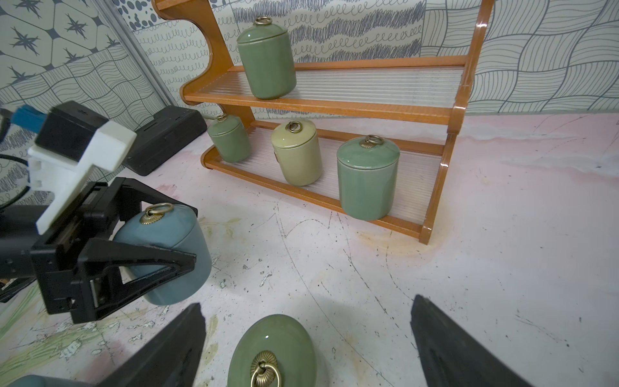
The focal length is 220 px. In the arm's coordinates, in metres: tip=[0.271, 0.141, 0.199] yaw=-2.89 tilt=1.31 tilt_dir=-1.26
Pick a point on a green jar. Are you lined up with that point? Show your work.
Green jar: at (226, 132)
Where the gripper would land, going straight down: below the image
Gap right in the image: about -0.188 m
Gap up in the image: about 0.369 m
Image right, in the arm's axes = (cos(yaw), sin(yaw)) = (cos(-2.89), sin(-2.89)) = (-0.969, -0.249)
Image up, in the arm's axes = (-sin(yaw), cos(yaw)) = (0.249, -0.969)
Move = gap right * image right + gap up * image up = -0.188 * (-0.969, -0.249) + 0.369 * (0.249, -0.969) = (0.274, -0.311) m
Goal = tip + move = (0.271, 0.141) + (0.274, -0.311) = (0.545, -0.170) m
Length of the move = sqrt(0.274^2 + (-0.311)^2) = 0.414 m
Lined up (within 0.02 m)? 0.414 >= 0.02, so no
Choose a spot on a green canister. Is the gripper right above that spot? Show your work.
Green canister: at (293, 136)
Where the gripper would land, going straight down: below the image
Gap right in the image: about -0.037 m
Gap up in the image: about 0.275 m
Image right, in the arm's axes = (cos(yaw), sin(yaw)) = (cos(-2.89), sin(-2.89)) = (-0.969, -0.249)
Image up, in the arm's axes = (-sin(yaw), cos(yaw)) = (0.249, -0.969)
Move = gap right * image right + gap up * image up = -0.037 * (-0.969, -0.249) + 0.275 * (0.249, -0.969) = (0.104, -0.257) m
Goal = tip + move = (0.271, 0.141) + (0.104, -0.257) = (0.375, -0.116) m
Length of the move = sqrt(0.104^2 + (-0.257)^2) = 0.277 m
Lined up (within 0.02 m)? 0.277 >= 0.02, so no
